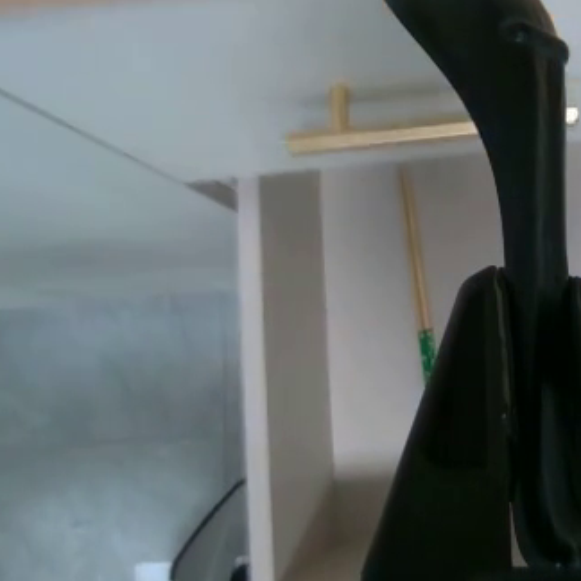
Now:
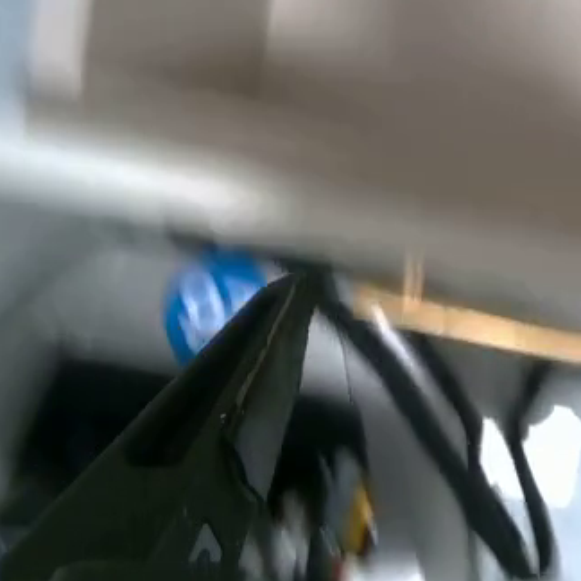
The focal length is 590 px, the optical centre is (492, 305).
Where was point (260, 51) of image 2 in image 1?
[333, 479]
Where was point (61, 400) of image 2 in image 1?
out of view
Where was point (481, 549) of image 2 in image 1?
out of view
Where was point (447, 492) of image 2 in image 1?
out of view
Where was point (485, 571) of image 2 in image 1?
out of view
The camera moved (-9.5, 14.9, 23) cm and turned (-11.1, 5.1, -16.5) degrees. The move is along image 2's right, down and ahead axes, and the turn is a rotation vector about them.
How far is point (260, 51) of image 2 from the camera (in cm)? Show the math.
Match in image 1: (333, 479)
Lens distortion: small
With the camera's turn undone = (333, 479) rotated by (11.1, -5.1, 16.5) degrees = (254, 306)
Shift in y = 306 - 51 = 255 px
Pixels from centre = 306 - 305 = 1 px
Depth = (focal length * move down - pixels from centre * move ahead) / shift = (590 * 14.9 - 1 * 23) / 255 = (8791 - 23) / 255 = 8768 / 255 = 34.4 cm
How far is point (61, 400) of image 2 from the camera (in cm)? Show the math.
Match in image 1: out of view, so can't triangulate
Estimated depth ~ 51.5 cm
